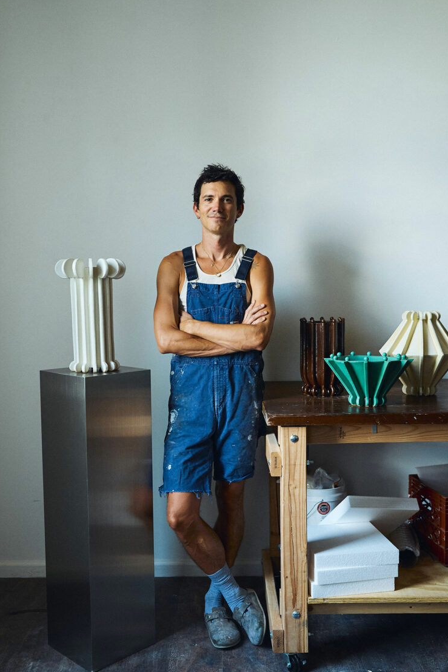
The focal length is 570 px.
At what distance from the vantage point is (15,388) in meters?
2.76

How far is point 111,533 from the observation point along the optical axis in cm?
203

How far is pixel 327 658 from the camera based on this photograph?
6.79 feet

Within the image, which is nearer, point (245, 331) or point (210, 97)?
point (245, 331)

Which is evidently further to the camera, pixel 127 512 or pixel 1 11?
pixel 1 11

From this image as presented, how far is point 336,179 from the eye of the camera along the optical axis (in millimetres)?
2660

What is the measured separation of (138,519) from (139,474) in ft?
0.56

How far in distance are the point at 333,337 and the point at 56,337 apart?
1.33m

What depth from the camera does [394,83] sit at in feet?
8.61

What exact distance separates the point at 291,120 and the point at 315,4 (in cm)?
52

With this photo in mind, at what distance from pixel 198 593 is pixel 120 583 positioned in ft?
2.07

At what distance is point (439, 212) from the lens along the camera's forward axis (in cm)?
266

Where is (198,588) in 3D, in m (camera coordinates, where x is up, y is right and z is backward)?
(-1.17, -0.12, -2.63)

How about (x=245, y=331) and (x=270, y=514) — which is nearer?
(x=245, y=331)

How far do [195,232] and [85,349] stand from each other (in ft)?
2.95

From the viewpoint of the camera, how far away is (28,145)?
2688 millimetres

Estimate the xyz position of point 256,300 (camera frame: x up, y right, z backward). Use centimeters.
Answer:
(14, 13, -225)

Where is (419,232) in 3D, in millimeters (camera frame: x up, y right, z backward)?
(479, 908, -2666)

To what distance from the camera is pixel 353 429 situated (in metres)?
1.93

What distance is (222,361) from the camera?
2214mm

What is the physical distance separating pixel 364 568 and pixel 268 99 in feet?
6.64
